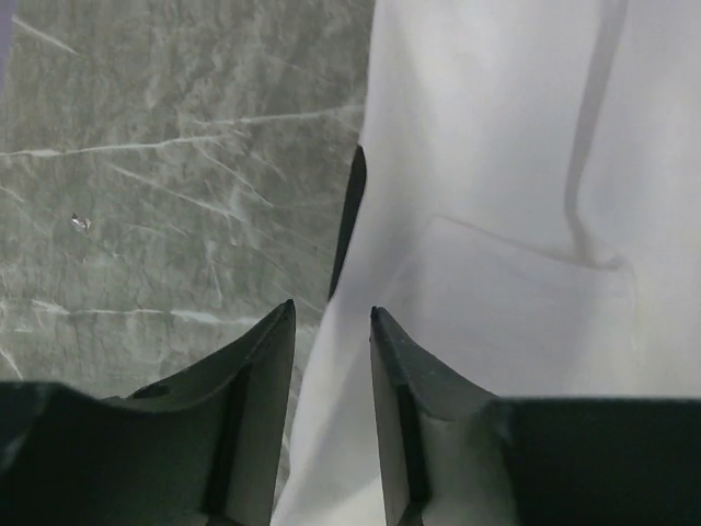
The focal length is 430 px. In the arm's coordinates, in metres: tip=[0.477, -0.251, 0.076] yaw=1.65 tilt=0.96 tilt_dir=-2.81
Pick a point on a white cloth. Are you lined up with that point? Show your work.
White cloth: at (527, 236)
Going straight down, the gripper lands at: (379, 307)
Gap right in the image ≈ 0.066 m
Gap up in the image ≈ 0.033 m
Image right, in the arm's axes = (cos(yaw), sin(yaw)) = (cos(1.65), sin(1.65)) = (-0.079, 0.997)
Image up, in the arm's axes = (-sin(yaw), cos(yaw)) = (-0.997, -0.079)
Move = gap right * image right + gap up * image up = 0.066 * (-0.079, 0.997) + 0.033 * (-0.997, -0.079) = (-0.038, 0.063) m
Goal = tip + move = (0.477, -0.251) + (-0.038, 0.063) = (0.439, -0.188) m
Length of the move = sqrt((-0.038)^2 + 0.063^2) = 0.074 m
Lined up (within 0.02 m)? 0.074 >= 0.02, so no
